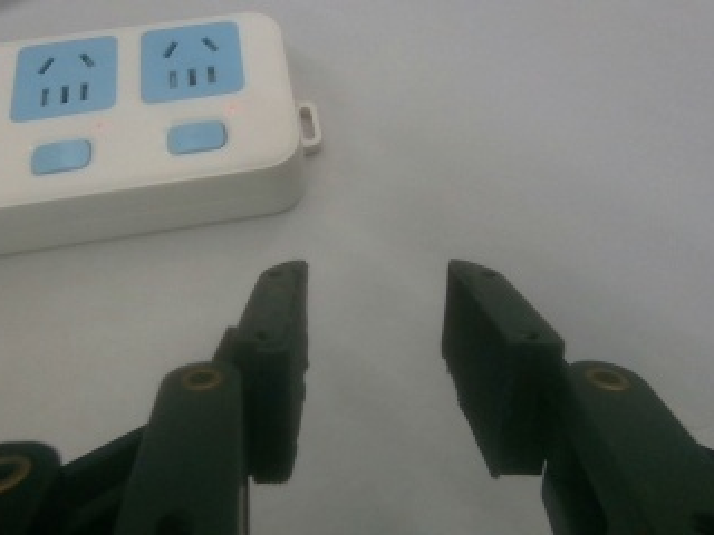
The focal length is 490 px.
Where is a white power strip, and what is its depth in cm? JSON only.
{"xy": [68, 139], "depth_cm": 15.2}
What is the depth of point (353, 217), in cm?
17.5
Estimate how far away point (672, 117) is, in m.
0.194
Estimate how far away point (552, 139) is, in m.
0.189
